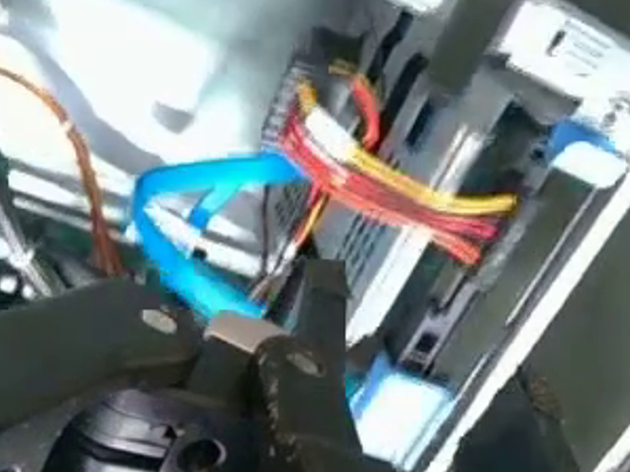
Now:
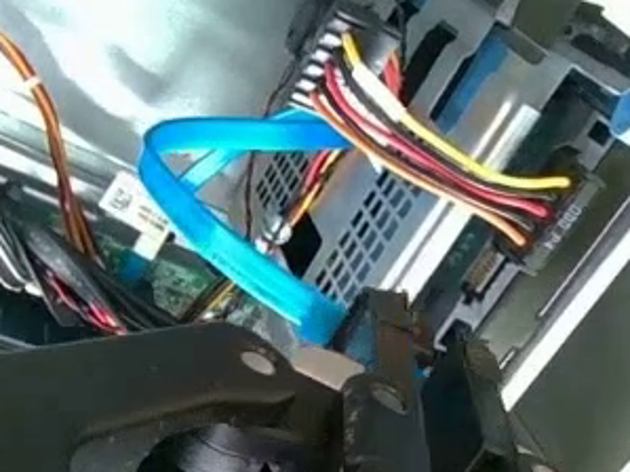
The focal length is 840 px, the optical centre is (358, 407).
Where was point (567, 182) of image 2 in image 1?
[512, 202]
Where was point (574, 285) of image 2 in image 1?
[536, 294]
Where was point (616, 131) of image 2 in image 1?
[551, 156]
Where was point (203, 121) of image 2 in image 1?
[190, 165]
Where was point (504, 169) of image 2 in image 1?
[457, 193]
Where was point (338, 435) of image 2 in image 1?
moved
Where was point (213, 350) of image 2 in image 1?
moved
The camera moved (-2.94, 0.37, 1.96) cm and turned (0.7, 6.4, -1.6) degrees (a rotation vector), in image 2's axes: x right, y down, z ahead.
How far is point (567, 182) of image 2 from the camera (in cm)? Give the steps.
Same point in image 1: (512, 202)
Lens distortion: small
Corrected for the turn = (512, 202) rotated by (-0.7, -6.4, 1.6) degrees = (422, 219)
Shift in x = 422 − 567 = -145 px
Pixels from centre = 422 − 358 = 64 px
Depth = (focal length × move right − pixels from centre × move ahead) ÷ shift = (840 × (-2.94) − 64 × 1.96) ÷ (-145) = (-2469.6 − 125.44) ÷ (-145) = -2595.04 ÷ (-145) = 17.9 cm
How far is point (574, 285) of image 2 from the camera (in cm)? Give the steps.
Same point in image 1: (536, 294)
Lens distortion: small
Corrected for the turn = (536, 294) rotated by (-0.7, -6.4, 1.6) degrees = (443, 310)
Shift in x = 443 − 574 = -131 px
Pixels from centre = 443 − 358 = 85 px
Depth = (focal length × move right − pixels from centre × move ahead) ÷ shift = (840 × (-2.94) − 85 × 1.96) ÷ (-131) = (-2469.6 − 166.6) ÷ (-131) = -2636.2 ÷ (-131) = 20.1 cm
